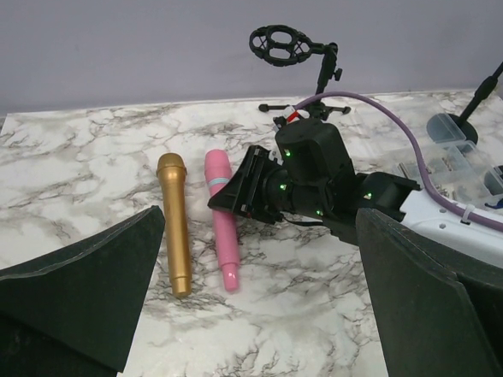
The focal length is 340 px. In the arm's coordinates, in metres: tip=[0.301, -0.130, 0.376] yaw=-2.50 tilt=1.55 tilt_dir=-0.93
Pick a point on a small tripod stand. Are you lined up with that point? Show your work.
Small tripod stand: pixel (301, 48)
Spot straight below the gripper: (232, 363)
Error right in the image ≈ 0.066 m
Error up in the image ≈ 0.404 m
Image right, in the arm's axes = (cos(yaw), sin(yaw)) = (cos(-2.50), sin(-2.50)) = (-0.801, -0.598)
Image up, in the arm's axes = (-sin(yaw), cos(yaw)) = (0.598, -0.801)
Move = error right · image right + error up · image up = 0.066 · (-0.801, -0.598) + 0.404 · (0.598, -0.801) = (0.189, -0.363) m
New position = tip + move = (0.301, -0.130) + (0.189, -0.363) = (0.490, -0.493) m
Length of the move = √(0.189² + (-0.363)²) = 0.409 m
Lined up (within 0.02 m)? 0.409 ≥ 0.02, so no
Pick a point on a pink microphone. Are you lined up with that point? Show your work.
Pink microphone: pixel (217, 163)
Spot straight below the gripper: (232, 363)
Error right in the image ≈ -0.050 m
Error up in the image ≈ 0.286 m
Image right, in the arm's axes = (cos(yaw), sin(yaw)) = (cos(-2.50), sin(-2.50)) = (-0.801, -0.598)
Image up, in the arm's axes = (-sin(yaw), cos(yaw)) = (0.598, -0.801)
Move = error right · image right + error up · image up = -0.050 · (-0.801, -0.598) + 0.286 · (0.598, -0.801) = (0.211, -0.199) m
New position = tip + move = (0.301, -0.130) + (0.211, -0.199) = (0.512, -0.329) m
Length of the move = √(0.211² + (-0.199)²) = 0.290 m
Lined up (within 0.02 m)? 0.290 ≥ 0.02, so no
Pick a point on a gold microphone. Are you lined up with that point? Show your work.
Gold microphone: pixel (172, 171)
Spot straight below the gripper: (232, 363)
Error right in the image ≈ -0.120 m
Error up in the image ≈ 0.263 m
Image right, in the arm's axes = (cos(yaw), sin(yaw)) = (cos(-2.50), sin(-2.50)) = (-0.801, -0.598)
Image up, in the arm's axes = (-sin(yaw), cos(yaw)) = (0.598, -0.801)
Move = error right · image right + error up · image up = -0.120 · (-0.801, -0.598) + 0.263 · (0.598, -0.801) = (0.253, -0.139) m
New position = tip + move = (0.301, -0.130) + (0.253, -0.139) = (0.554, -0.269) m
Length of the move = √(0.253² + (-0.139)²) = 0.289 m
Lined up (within 0.02 m)? 0.289 ≥ 0.02, so no
